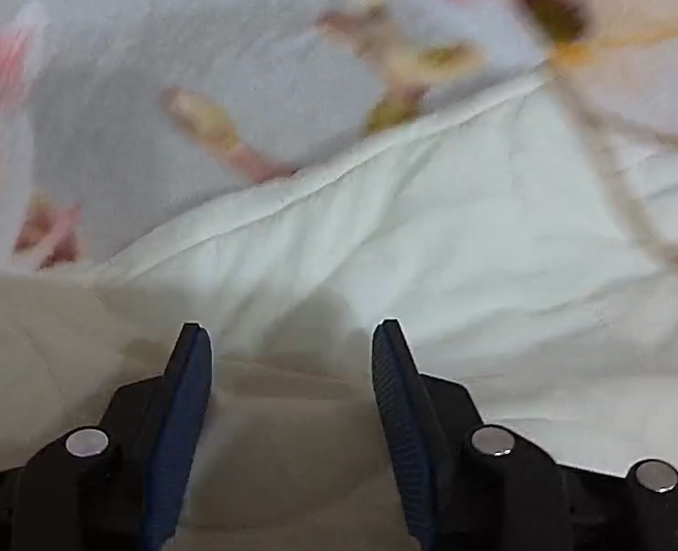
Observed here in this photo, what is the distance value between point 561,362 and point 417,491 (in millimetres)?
71

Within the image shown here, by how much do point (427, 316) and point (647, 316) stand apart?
0.225 feet

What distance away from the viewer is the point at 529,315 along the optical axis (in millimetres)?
144

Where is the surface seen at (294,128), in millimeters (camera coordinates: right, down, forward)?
(-13, -42, 156)

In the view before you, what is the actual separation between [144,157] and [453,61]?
4.16 inches

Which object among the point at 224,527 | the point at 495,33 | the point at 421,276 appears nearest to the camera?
the point at 224,527

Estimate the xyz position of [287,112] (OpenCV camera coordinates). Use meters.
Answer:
(-0.015, -0.047, 0.159)

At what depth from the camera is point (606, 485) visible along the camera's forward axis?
81 millimetres

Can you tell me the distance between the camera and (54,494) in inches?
2.70

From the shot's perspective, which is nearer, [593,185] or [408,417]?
[408,417]

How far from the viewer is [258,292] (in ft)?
0.46

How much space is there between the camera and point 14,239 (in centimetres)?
14.5

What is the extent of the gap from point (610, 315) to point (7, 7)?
23.2 centimetres

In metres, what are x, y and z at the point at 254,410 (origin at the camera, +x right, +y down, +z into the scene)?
(-0.019, 0.031, 0.126)

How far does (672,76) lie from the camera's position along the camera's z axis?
0.619ft

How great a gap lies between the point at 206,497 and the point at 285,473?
0.060 feet

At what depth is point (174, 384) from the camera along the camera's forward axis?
9.7 cm

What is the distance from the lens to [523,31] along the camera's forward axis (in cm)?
18.6

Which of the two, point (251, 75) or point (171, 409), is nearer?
point (171, 409)

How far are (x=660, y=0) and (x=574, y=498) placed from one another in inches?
8.96

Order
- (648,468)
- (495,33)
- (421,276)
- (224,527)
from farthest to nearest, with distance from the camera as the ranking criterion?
(495,33) → (421,276) → (224,527) → (648,468)

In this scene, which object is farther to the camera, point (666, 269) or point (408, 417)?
point (666, 269)

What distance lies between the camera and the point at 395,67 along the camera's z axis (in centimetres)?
17.3
